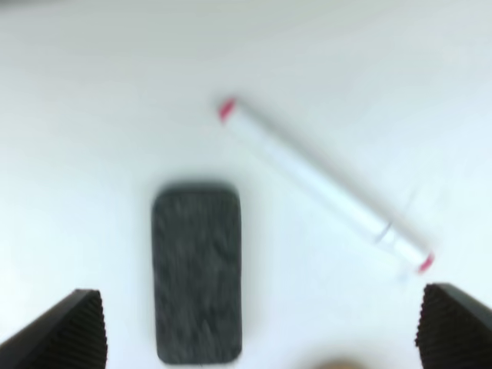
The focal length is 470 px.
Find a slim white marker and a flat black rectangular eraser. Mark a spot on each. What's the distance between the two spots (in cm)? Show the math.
Slim white marker: pixel (323, 185), depth ≈ 27.5 cm
Flat black rectangular eraser: pixel (197, 274), depth ≈ 26.8 cm
Gap in the image plane ≈ 8.9 cm
Depth gap = 27.5 − 26.8 = 0.7 cm
Distance = √(gap in the image plane² + depth gap²) = √(8.9² + 0.7²) = 8.9 cm
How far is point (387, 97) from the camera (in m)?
0.27
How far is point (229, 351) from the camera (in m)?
0.28
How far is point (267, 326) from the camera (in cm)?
29.7
